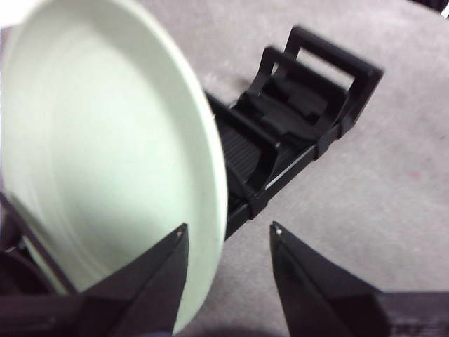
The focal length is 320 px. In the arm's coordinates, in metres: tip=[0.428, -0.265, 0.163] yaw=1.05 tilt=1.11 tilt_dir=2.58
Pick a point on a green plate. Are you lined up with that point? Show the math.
Green plate: pixel (106, 140)
Where the gripper would land, going straight down: (228, 242)
Offset right in the picture ≈ -0.076 m
Offset up in the picture ≈ 0.080 m
Picture right, in the arm's axes = (cos(yaw), sin(yaw)) = (cos(1.05), sin(1.05)) = (0.498, 0.867)
Picture up, in the arm's axes = (-sin(yaw), cos(yaw)) = (-0.867, 0.498)
Move = offset right * picture right + offset up * picture up = -0.076 * (0.498, 0.867) + 0.080 * (-0.867, 0.498) = (-0.107, -0.026) m
Goal = tip + move = (0.428, -0.265) + (-0.107, -0.026) = (0.321, -0.291) m
Length of the move = sqrt((-0.107)^2 + (-0.026)^2) = 0.110 m
Lined up (within 0.02 m)? 0.110 >= 0.02, so no
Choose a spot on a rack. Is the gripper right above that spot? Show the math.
Rack: pixel (294, 119)
Where the gripper would land, going straight down: (228, 242)
Offset right in the picture ≈ 0.083 m
Offset up in the picture ≈ 0.216 m
Picture right, in the arm's axes = (cos(yaw), sin(yaw)) = (cos(1.05), sin(1.05)) = (0.498, 0.867)
Picture up, in the arm's axes = (-sin(yaw), cos(yaw)) = (-0.867, 0.498)
Move = offset right * picture right + offset up * picture up = 0.083 * (0.498, 0.867) + 0.216 * (-0.867, 0.498) = (-0.146, 0.180) m
Goal = tip + move = (0.428, -0.265) + (-0.146, 0.180) = (0.282, -0.085) m
Length of the move = sqrt((-0.146)^2 + 0.180^2) = 0.232 m
Lined up (within 0.02 m)? 0.232 >= 0.02, so no
